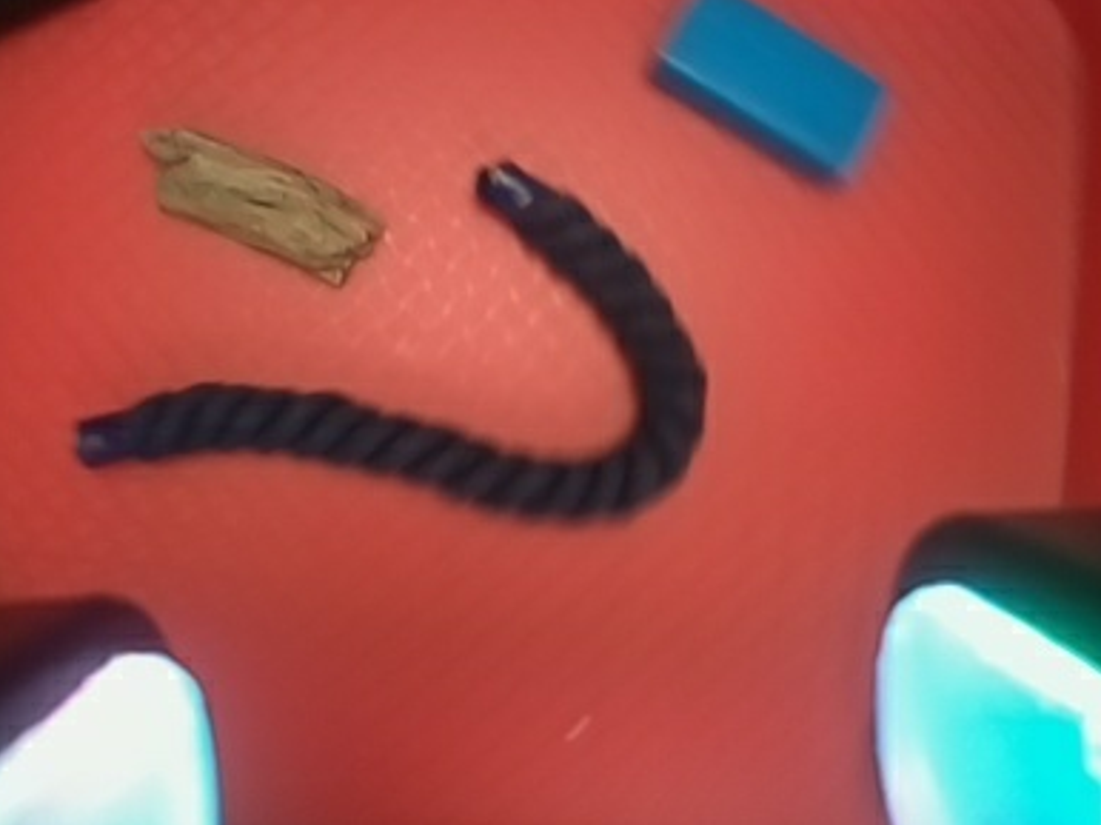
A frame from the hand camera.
[request] How much jaw opening does the blue block at pixel x=737, y=64 require?
[reply] 3.2 cm
[request] Report the longest visible dimension of the blue block at pixel x=737, y=64.
[reply] 6.1 cm
[request] Estimate depth: the blue block at pixel x=737, y=64.
[reply] 25.6 cm
